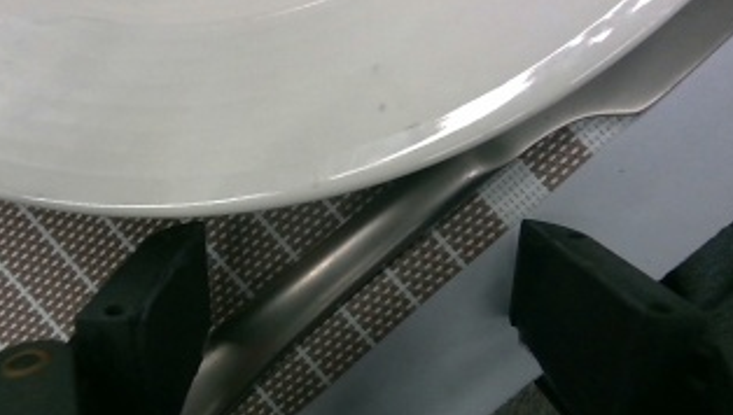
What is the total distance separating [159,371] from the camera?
0.068 metres

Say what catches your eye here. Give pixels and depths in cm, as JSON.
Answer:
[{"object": "knife", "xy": [353, 278], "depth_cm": 10.7}]

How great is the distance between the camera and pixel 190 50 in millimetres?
78

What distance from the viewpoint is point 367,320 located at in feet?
0.357

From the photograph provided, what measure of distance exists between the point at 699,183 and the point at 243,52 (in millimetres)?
96

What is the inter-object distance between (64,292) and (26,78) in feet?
0.170

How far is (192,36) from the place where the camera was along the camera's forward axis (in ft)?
0.261

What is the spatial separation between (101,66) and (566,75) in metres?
0.069

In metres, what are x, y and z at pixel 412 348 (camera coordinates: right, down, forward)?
(0.010, 0.031, 0.110)

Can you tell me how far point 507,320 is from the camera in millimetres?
110

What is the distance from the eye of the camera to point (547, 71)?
0.073 m

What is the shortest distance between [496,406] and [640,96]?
0.233 feet

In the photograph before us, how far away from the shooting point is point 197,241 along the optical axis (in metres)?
0.085

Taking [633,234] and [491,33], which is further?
[633,234]

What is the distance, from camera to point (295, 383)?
10.9cm

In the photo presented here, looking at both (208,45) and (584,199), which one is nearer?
(208,45)

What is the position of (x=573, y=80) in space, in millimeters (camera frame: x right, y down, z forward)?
(28, -17, 73)

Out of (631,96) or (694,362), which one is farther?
(631,96)
